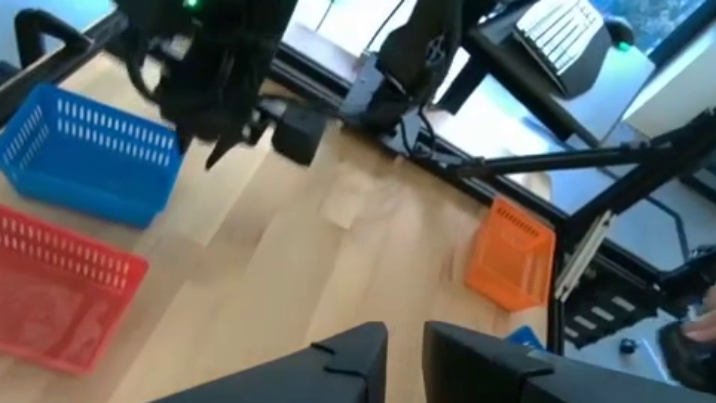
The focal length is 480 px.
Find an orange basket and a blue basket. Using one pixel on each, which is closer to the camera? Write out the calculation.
Orange basket: at (514, 241), depth ≈ 76.6 cm
Blue basket: at (85, 158), depth ≈ 53.4 cm
Comparison: 53.4 < 76.6
Closer to the camera: blue basket
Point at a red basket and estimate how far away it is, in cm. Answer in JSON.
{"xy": [9, 284], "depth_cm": 43.5}
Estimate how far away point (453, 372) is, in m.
0.09
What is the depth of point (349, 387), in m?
0.06
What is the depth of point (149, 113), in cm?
62.5
